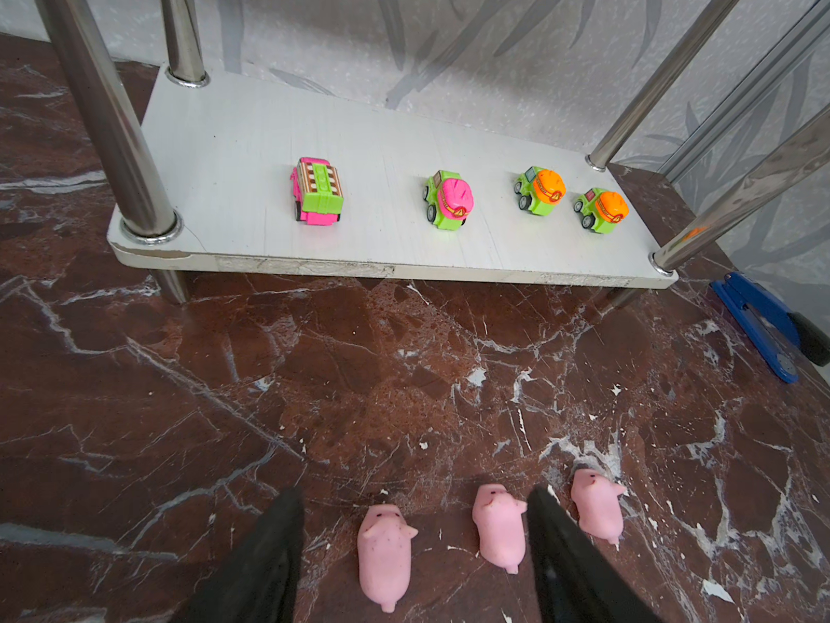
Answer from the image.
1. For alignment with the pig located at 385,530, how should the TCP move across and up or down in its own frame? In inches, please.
left by 0.7 in / down by 4.3 in
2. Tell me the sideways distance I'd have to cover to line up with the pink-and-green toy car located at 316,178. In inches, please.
left by 2.6 in
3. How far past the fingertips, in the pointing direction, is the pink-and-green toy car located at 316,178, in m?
0.180 m
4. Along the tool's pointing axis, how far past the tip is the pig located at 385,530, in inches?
2.6 in
